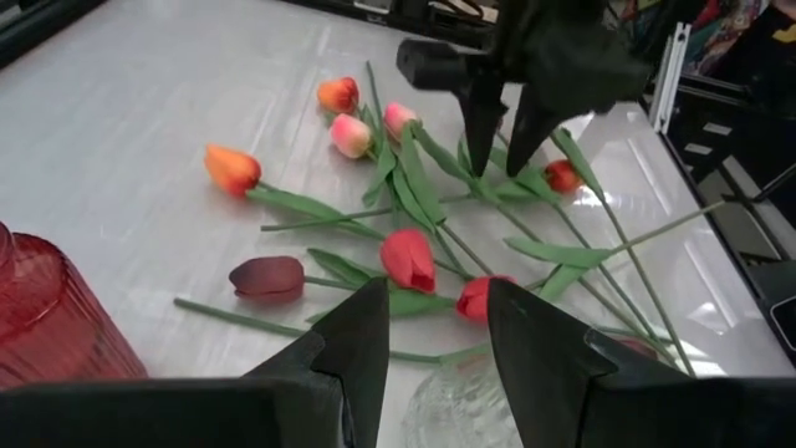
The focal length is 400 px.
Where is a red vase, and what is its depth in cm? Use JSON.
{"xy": [65, 344], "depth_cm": 14.8}
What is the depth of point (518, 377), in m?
0.086
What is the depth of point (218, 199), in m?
0.318
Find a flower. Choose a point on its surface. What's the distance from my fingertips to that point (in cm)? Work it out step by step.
Where the fingertips would meet: at (439, 298), depth ≈ 11.0 cm
Flower: at (407, 260), depth ≈ 27.7 cm
Ahead = object depth - fingertip depth = 27.7 - 11.0 = 16.7 cm
Right of the fingertips ≈ -0.7 cm
Down from the fingertips ≈ 0.3 cm
Straight-line distance = √(ahead² + right² + down²) = √(16.7² + (-0.7)² + 0.3²) = 16.7 cm
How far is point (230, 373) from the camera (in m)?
0.238
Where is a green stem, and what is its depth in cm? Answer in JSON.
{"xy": [332, 284], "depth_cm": 28.7}
